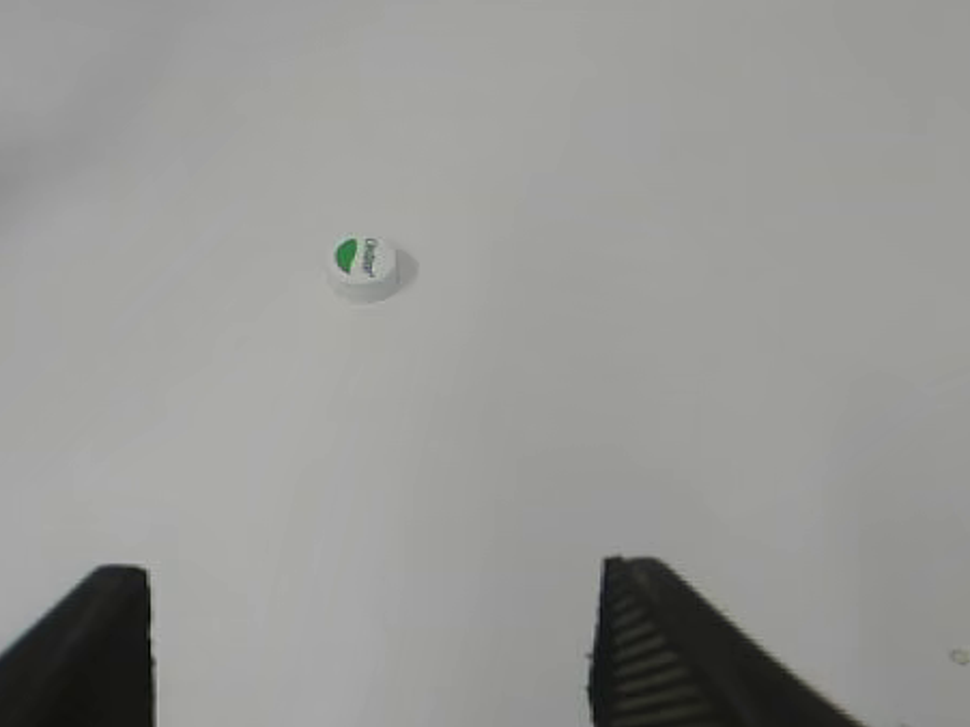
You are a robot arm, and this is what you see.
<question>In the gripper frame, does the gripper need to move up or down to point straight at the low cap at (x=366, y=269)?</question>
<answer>Down</answer>
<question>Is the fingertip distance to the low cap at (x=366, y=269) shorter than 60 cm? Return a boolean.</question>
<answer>True</answer>
